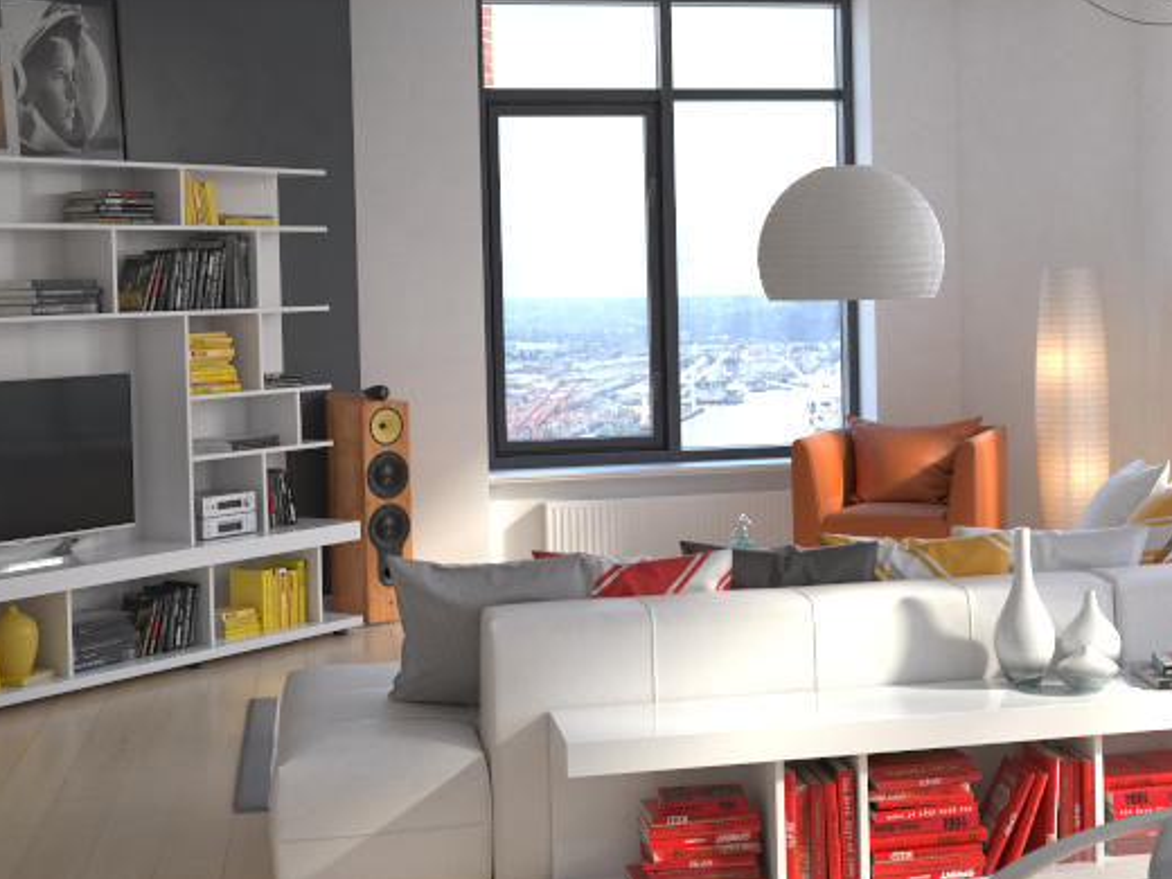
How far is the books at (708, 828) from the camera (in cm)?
481.8
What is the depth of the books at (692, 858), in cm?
481.2
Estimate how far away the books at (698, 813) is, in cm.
482.0
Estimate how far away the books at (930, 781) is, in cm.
489.4
